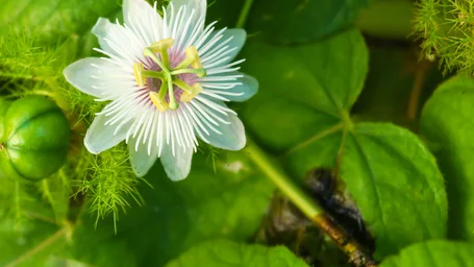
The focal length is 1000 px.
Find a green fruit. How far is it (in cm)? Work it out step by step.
Location: (29, 139)
Edges: (5, 172), (54, 103)
Size in the image = sqrt((54 - 5)^2 + (172 - 103)^2) = 85 px
Real size ≈ 1.8 cm
Distance = focal length * real size / size in the image = 1000 * 1.8 / 85 = 21.2 cm
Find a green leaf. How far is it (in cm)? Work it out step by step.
Location: (343, 142)
Edges: (257, 44), (437, 236)
Size in the image = sqrt((437 - 257)^2 + (236 - 44)^2) = 263 px
Real size ≈ 6.4 cm
Distance = focal length * real size / size in the image = 1000 * 6.4 / 263 = 24.3 cm
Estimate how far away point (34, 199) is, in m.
0.244
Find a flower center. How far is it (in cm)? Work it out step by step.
Location: (170, 75)
Edges: (148, 47), (190, 100)
Size in the image = sqrt((190 - 148)^2 + (100 - 47)^2) = 68 px
Real size ≈ 1.4 cm
Distance = focal length * real size / size in the image = 1000 * 1.4 / 68 = 20.6 cm
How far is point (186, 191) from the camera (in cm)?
25.2
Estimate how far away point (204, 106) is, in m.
0.217
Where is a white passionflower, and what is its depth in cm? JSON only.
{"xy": [165, 82], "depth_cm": 21.1}
